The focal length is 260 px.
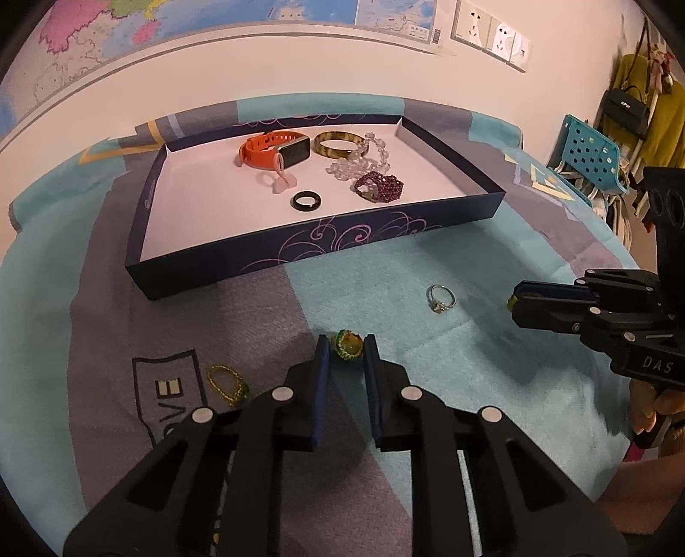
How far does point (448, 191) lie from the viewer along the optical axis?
0.243 metres

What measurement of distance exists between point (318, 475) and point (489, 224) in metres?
0.239

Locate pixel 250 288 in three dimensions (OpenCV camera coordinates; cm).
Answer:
(-5.5, 0.7, 14.7)

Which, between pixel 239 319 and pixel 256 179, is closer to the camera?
pixel 239 319

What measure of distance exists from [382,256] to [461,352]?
8.1cm

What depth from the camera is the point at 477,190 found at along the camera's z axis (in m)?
0.233

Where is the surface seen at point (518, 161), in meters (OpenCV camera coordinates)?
(0.319, -0.211, 0.372)

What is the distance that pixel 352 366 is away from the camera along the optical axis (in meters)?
0.125

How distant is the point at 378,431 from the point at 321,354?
44 millimetres

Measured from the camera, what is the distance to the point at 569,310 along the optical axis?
101 mm

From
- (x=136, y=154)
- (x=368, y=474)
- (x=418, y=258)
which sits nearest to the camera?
(x=368, y=474)

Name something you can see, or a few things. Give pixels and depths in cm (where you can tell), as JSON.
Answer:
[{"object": "yellow-green beaded ring", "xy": [349, 344]}, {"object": "gold beaded bracelet", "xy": [227, 384]}, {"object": "orange watch", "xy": [274, 150], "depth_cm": 20.9}, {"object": "black ring", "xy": [305, 200]}, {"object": "blue chair", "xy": [593, 157]}, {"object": "silver ring", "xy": [441, 298]}]

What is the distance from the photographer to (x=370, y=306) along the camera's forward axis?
0.489 ft

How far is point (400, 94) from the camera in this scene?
351mm

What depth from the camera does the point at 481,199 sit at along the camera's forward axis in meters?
0.193

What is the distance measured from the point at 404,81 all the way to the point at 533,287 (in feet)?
1.256

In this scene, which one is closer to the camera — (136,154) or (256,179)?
(256,179)

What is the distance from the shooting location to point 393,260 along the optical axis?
0.570ft
